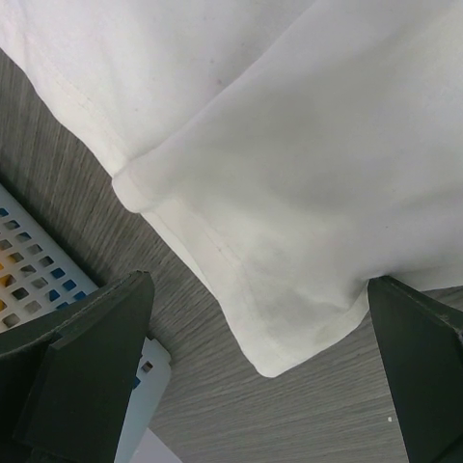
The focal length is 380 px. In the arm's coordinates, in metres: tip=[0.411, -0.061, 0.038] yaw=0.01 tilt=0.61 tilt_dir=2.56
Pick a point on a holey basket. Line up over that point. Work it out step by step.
Holey basket: pixel (18, 279)
Spot straight below the gripper: (281, 257)
Error right in the picture ≈ -0.151 m
Error up in the picture ≈ -0.044 m
Picture right, in the arm's axes = (cos(yaw), sin(yaw)) = (cos(0.01), sin(0.01)) = (1.000, 0.010)
Picture up, in the arm's axes = (-sin(yaw), cos(yaw)) = (-0.010, 1.000)
Move = error right × picture right + error up × picture up = -0.151 × (1.000, 0.010) + (-0.044) × (-0.010, 1.000) = (-0.151, -0.046) m
New position = tip + move = (0.411, -0.061) + (-0.151, -0.046) = (0.260, -0.107) m
Length of the move = √((-0.151)² + (-0.046)²) = 0.158 m
Lined up before moving (within 0.02 m)? 0.158 ≥ 0.02, so no
